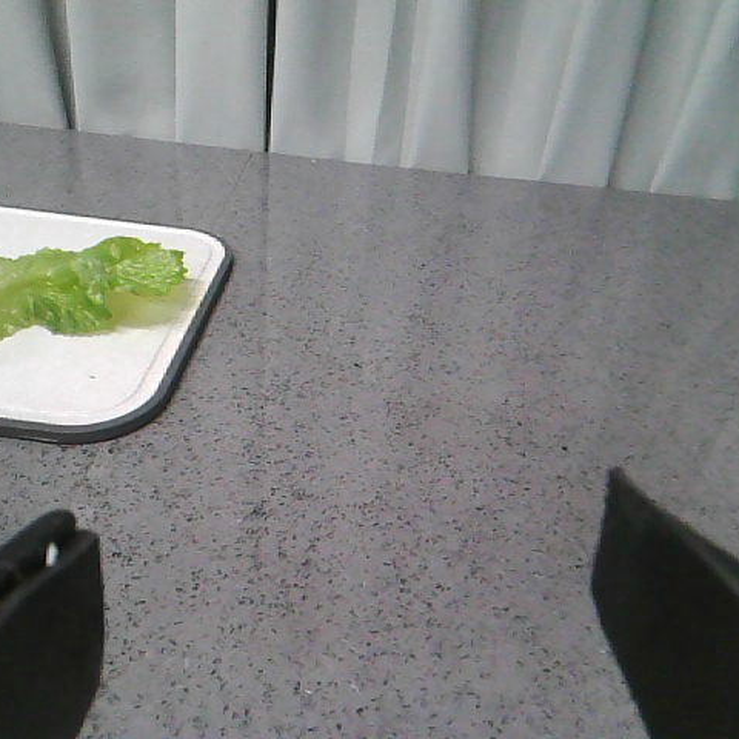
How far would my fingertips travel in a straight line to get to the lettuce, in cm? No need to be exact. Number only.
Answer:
39
